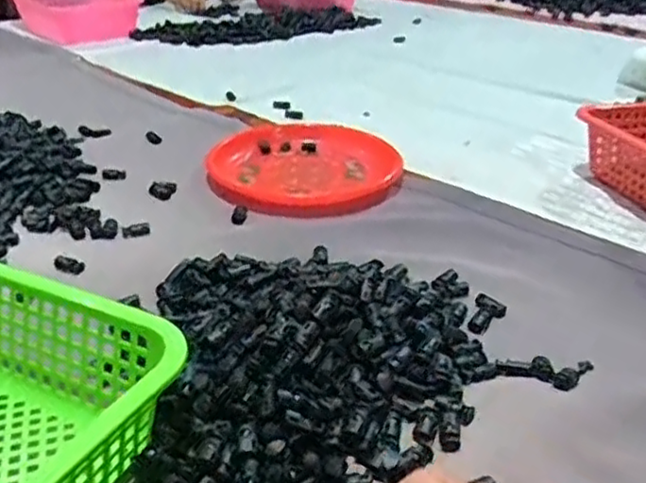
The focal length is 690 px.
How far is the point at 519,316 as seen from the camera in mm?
594

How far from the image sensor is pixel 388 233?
0.71 m

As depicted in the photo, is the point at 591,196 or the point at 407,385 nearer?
the point at 407,385

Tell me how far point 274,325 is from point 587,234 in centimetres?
42.1

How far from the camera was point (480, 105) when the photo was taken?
127.4 centimetres

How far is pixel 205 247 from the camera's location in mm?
698

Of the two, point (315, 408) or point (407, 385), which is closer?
point (315, 408)

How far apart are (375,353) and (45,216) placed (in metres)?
0.41

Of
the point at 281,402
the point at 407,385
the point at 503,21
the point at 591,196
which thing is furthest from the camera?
the point at 503,21

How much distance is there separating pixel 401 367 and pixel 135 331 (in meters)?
0.19

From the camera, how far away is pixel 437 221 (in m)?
0.74

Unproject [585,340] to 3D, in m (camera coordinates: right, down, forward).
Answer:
(0.212, 0.080, 0.560)

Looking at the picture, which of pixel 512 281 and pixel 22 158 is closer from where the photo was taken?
pixel 512 281

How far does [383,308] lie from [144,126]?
615mm

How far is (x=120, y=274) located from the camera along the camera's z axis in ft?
2.15

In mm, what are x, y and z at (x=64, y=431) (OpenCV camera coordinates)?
(-168, 124, 451)

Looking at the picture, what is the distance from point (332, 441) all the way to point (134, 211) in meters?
0.43

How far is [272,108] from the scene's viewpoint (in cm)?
113.1

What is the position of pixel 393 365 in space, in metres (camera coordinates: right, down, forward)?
(0.050, 0.088, 0.491)

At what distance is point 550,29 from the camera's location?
88.04 inches

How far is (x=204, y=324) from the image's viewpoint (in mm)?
528

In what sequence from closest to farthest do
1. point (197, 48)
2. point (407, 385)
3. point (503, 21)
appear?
point (407, 385) → point (197, 48) → point (503, 21)

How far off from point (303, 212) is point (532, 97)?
1.992ft
